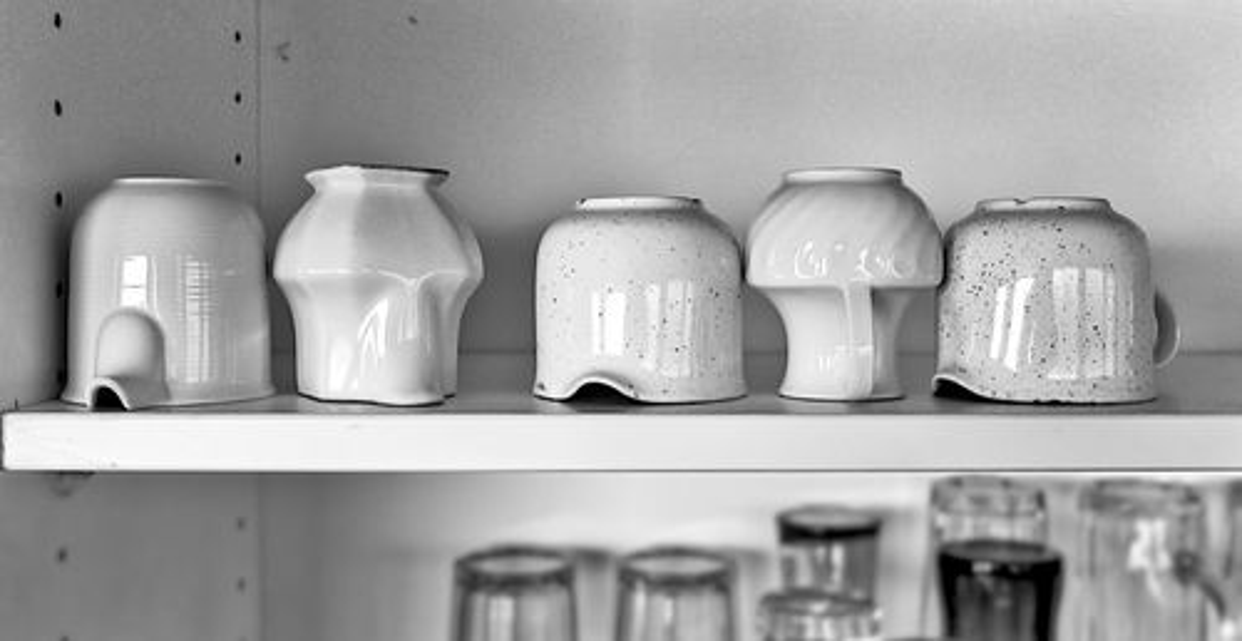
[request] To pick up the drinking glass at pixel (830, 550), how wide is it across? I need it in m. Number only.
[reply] 0.057
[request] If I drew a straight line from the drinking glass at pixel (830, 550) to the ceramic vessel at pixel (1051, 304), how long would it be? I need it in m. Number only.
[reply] 0.258
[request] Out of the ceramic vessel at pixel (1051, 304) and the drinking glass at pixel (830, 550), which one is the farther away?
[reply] drinking glass
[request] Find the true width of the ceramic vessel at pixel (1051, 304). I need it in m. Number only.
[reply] 0.109
